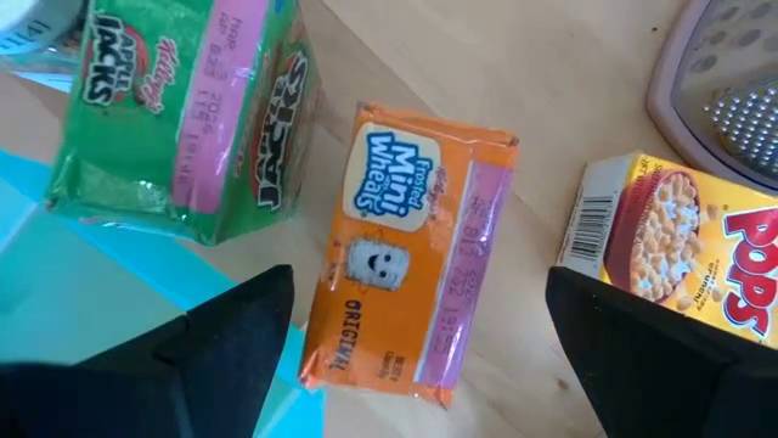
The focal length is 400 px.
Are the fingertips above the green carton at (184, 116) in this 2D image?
No.
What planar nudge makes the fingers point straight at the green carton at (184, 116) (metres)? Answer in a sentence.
The alignment correction needed for the green carton at (184, 116) in the gripper's frame is 0.055 m to the left and 0.046 m up.
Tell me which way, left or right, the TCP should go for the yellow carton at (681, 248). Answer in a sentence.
The lateral correction needed for the yellow carton at (681, 248) is to the right.
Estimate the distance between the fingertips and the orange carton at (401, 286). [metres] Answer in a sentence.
The distance separating the orange carton at (401, 286) from the fingertips is 0.019 m.
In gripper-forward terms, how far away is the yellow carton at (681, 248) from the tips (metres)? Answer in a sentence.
Along the tool axis, the yellow carton at (681, 248) sits beyond the tool tip by 0.066 m.
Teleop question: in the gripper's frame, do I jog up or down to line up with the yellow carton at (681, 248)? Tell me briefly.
It's down.
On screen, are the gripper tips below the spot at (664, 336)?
No.
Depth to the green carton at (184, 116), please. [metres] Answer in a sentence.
The distance between the lens and the green carton at (184, 116) is 0.086 m.
